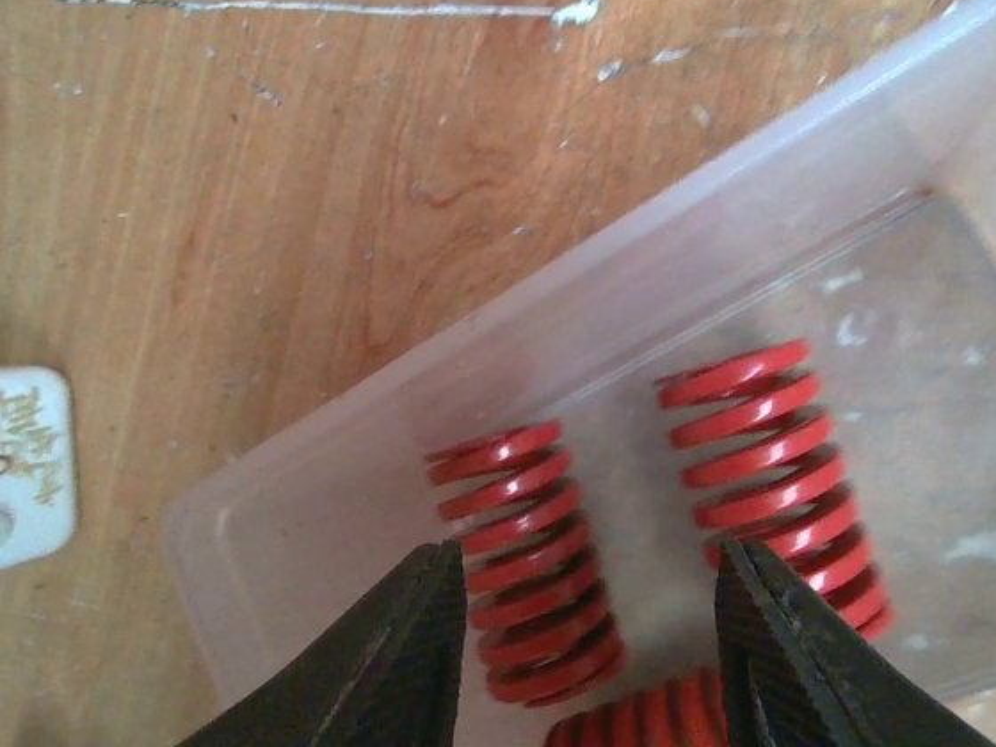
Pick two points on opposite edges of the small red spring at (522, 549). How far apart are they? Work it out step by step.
True size ≈ 5.1 cm
Edge pixels: (490, 435), (565, 697)
Apparent size = sqrt((565 - 490)^2 + (697 - 435)^2) = 273 px
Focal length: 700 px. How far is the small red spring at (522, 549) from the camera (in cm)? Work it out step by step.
Distance = focal length * true size / apparent size = 700 * 5.1 / 273 = 13.1 cm
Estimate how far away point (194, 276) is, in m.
0.197
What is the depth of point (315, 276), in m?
0.184
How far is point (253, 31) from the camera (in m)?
0.189
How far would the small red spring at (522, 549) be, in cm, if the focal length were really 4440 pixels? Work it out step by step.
Distance = focal length * true size / apparent size = 4440 * 5.1 / 273 = 82.9 cm
